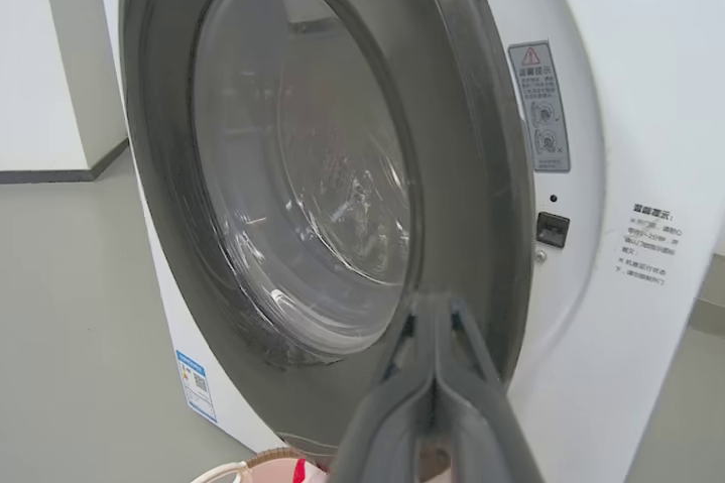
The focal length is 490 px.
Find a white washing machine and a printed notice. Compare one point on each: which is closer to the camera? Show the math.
White washing machine: pixel (452, 49), depth ≈ 23.1 cm
Printed notice: pixel (648, 241), depth ≈ 32.2 cm
Compare the depths: 23.1 < 32.2
Closer: white washing machine
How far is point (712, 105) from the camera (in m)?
0.277
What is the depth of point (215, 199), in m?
0.566
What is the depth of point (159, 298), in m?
1.190
